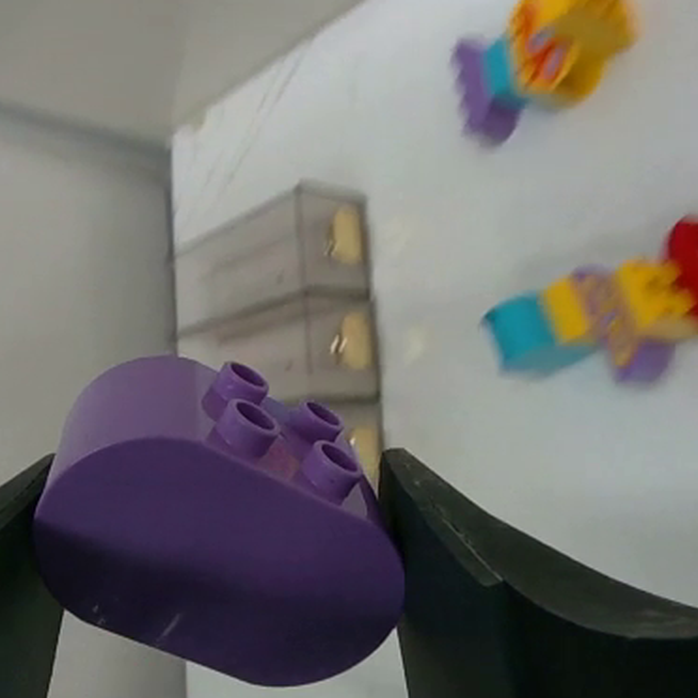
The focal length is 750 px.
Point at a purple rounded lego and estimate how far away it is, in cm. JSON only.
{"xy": [209, 529], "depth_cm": 11.5}
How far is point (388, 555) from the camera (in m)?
0.12
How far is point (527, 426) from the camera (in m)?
0.46
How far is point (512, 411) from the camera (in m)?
0.47
